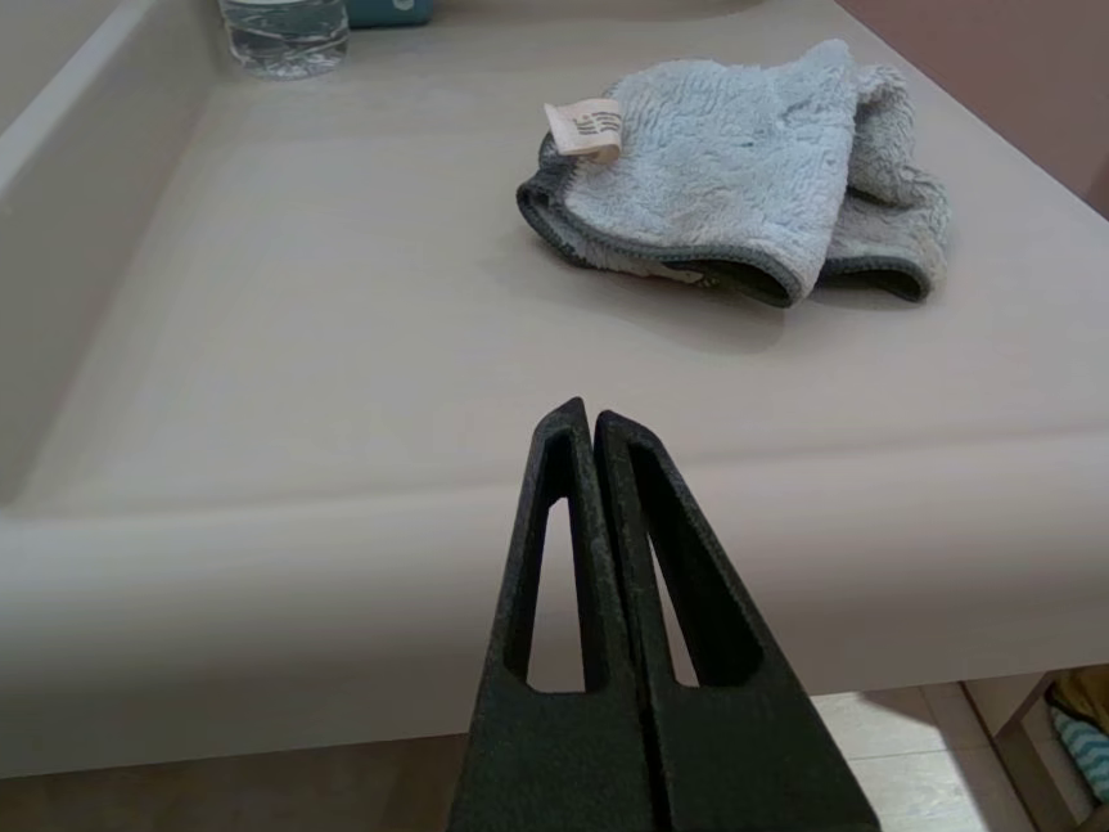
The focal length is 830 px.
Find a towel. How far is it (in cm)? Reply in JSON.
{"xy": [761, 194], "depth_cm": 25.9}
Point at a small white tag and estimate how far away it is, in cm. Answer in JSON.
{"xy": [584, 124], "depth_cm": 26.4}
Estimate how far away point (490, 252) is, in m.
0.305
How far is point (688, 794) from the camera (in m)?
0.070
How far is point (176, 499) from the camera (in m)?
0.219
